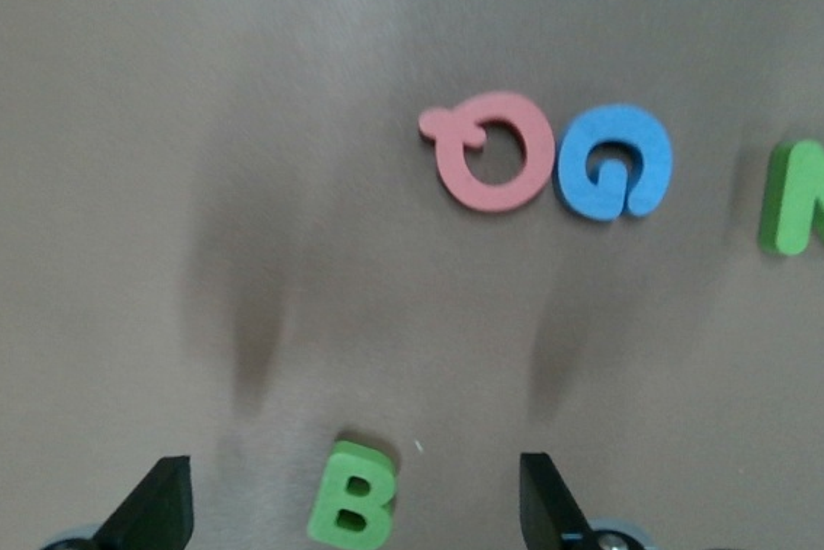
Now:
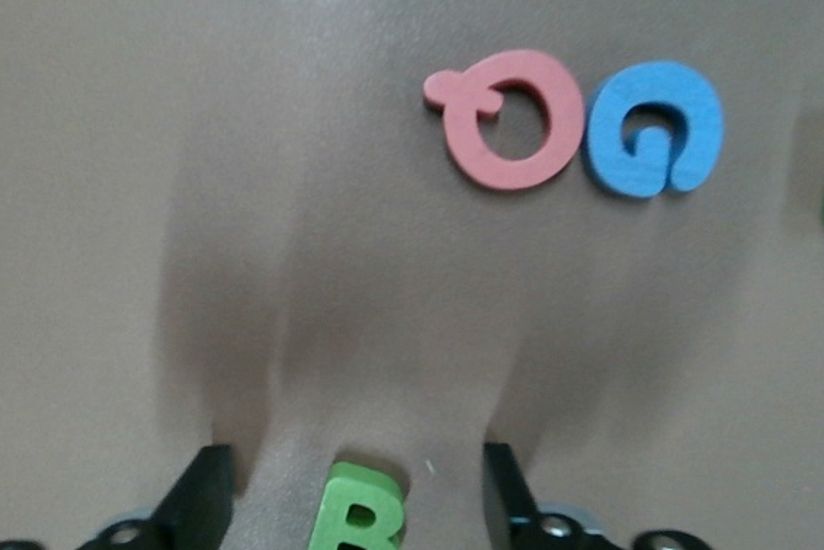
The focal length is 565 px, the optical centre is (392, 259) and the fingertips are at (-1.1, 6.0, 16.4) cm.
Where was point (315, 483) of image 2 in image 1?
[319, 458]
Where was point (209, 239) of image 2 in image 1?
[229, 245]
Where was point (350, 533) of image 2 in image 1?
[349, 501]
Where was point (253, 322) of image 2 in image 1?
[267, 317]
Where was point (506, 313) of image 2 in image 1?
[487, 316]
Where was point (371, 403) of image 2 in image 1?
[369, 390]
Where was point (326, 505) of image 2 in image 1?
[328, 477]
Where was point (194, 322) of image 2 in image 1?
[213, 316]
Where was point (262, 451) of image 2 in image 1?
[272, 430]
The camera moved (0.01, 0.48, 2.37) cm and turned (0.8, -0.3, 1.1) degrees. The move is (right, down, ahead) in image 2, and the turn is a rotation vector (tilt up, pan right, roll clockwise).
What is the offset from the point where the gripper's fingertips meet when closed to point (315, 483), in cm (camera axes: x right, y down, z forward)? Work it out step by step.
Match in image 1: (319, 458)
Lens distortion: small
Without the rotation = (319, 458) rotated by (-0.8, 0.3, -1.1) degrees = (326, 468)
Disparity in y = 468 − 483 = -15 px
Pixels from centre = 468 − 259 = 209 px
Depth = (focal length × move down − pixels from centre × move ahead) / disparity = (565 × 0.48 − 209 × 2.37) / (-15) = (271.2 − 495.33) / (-15) = -224.13 / (-15) = 14.9 cm
Right of the camera = (x − centre x) × depth / focal length = (315 − 392) × 14.9 / 565 = -2.0 cm
Down from the camera = (y − centre y) × depth / focal length = (483 − 259) × 14.9 / 565 = 5.9 cm
Offset = (right, down, depth) − fingertips = (-2.0, 5.9, 14.9) − (-1.1, 6.0, 16.4) = (-0.9, -0.1, -1.5) cm
Between the fingers? yes
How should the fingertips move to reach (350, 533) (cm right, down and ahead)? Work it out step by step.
Match in image 1: (349, 501)
Lens distortion: small
Without the rotation = (349, 501) rotated by (-0.8, 0.3, -1.1) degrees = (356, 511)
Disparity in y = 511 − 533 = -22 px
Pixels from centre = 511 − 259 = 252 px
Depth = (focal length × move down − pixels from centre × move ahead) / disparity = (565 × 0.48 − 252 × 2.37) / (-22) = (271.2 − 597.24) / (-22) = -326.04 / (-22) = 14.8 cm
Right of the camera = (x − centre x) × depth / focal length = (350 − 392) × 14.8 / 565 = -1.1 cm
Down from the camera = (y − centre y) × depth / focal length = (533 − 259) × 14.8 / 565 = 7.2 cm
Offset = (right, down, depth) − fingertips = (-1.1, 7.2, 14.8) − (-1.1, 6.0, 16.4) = (0.0, 1.2, -1.6) cm
Between the fingers? maybe
